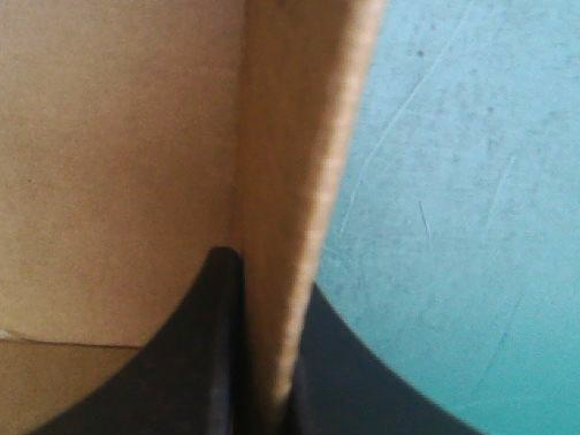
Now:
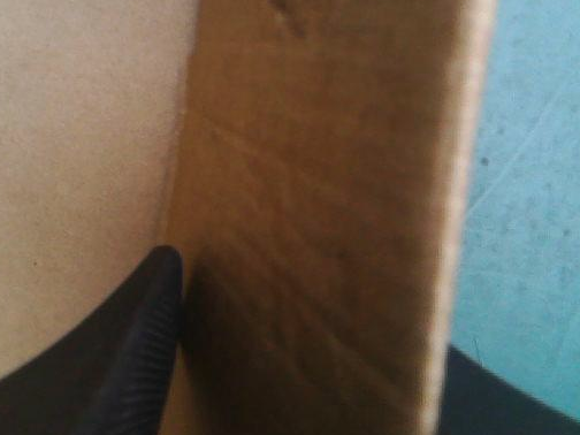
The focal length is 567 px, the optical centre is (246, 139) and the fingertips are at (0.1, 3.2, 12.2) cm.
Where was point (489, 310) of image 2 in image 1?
[430, 179]
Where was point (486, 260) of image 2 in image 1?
[425, 137]
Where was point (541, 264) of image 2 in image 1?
[471, 138]
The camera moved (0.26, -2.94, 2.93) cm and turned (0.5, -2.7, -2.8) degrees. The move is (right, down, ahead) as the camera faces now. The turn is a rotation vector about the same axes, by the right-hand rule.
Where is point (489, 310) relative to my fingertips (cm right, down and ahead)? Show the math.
Same point in image 1: (430, 179)
Lens distortion: small
Without the rotation = (430, 179) rotated by (-0.5, 2.7, 2.8) degrees = (458, 194)
Shift in y = 194 − 310 = -116 px
Pixels from centre = 194 − 139 = 55 px
Depth = (focal length × move down − pixels from centre × move ahead) ÷ shift = (567 × (-2.94) − 55 × 2.93) ÷ (-116) = (-1666.98 − 161.15) ÷ (-116) = -1828.13 ÷ (-116) = 15.8 cm
Right of the camera = (x − centre x) × depth ÷ focal length = (489 − 246) × 15.8 ÷ 567 = 6.8 cm
Down from the camera = (y − centre y) × depth ÷ focal length = (310 − 139) × 15.8 ÷ 567 = 4.8 cm
From the fingertips = (right, down, depth) − fingertips = (6.8, 4.8, 15.8) − (0.1, 3.2, 12.2) = (6.7, 1.6, 3.6) cm
Between the fingers? no
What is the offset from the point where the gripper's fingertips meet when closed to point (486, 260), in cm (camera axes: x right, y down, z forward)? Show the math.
Same point in image 1: (425, 137)
Lens distortion: small
Without the rotation = (425, 137) rotated by (-0.5, 2.7, 2.8) degrees = (455, 152)
Shift in y = 152 − 260 = -108 px
Pixels from centre = 152 − 139 = 13 px
Depth = (focal length × move down − pixels from centre × move ahead) ÷ shift = (567 × (-2.94) − 13 × 2.93) ÷ (-108) = (-1666.98 − 38.09) ÷ (-108) = -1705.07 ÷ (-108) = 15.8 cm
Right of the camera = (x − centre x) × depth ÷ focal length = (486 − 246) × 15.8 ÷ 567 = 6.7 cm
Down from the camera = (y − centre y) × depth ÷ focal length = (260 − 139) × 15.8 ÷ 567 = 3.4 cm
From the fingertips = (right, down, depth) − fingertips = (6.7, 3.4, 15.8) − (0.1, 3.2, 12.2) = (6.6, 0.2, 3.6) cm
Between the fingers? no
